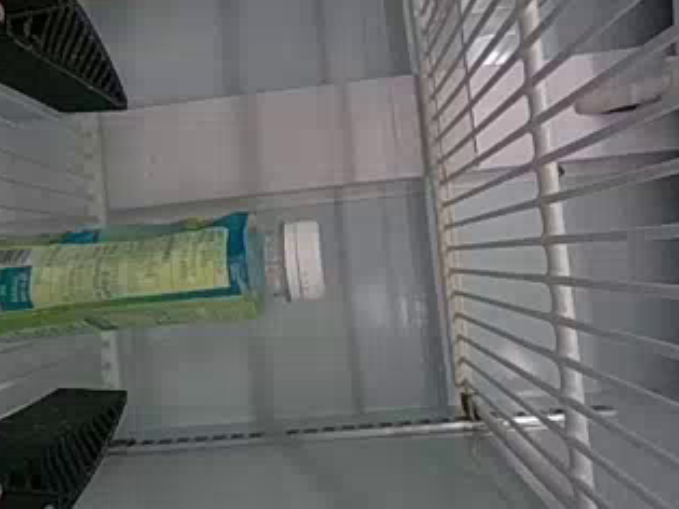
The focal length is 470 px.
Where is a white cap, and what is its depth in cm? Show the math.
Pixel: (302, 231)
Endpoints: (299, 223), (307, 298)
Size in the image = √((307 - 299)² + (298 - 223)²) = 75 px
Real size ≈ 3.7 cm
Depth = focal length × real size / size in the image = 470 × 3.7 / 75 = 23.2 cm
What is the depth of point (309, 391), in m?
0.403
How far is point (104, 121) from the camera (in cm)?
39.3
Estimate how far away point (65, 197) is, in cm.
39.4
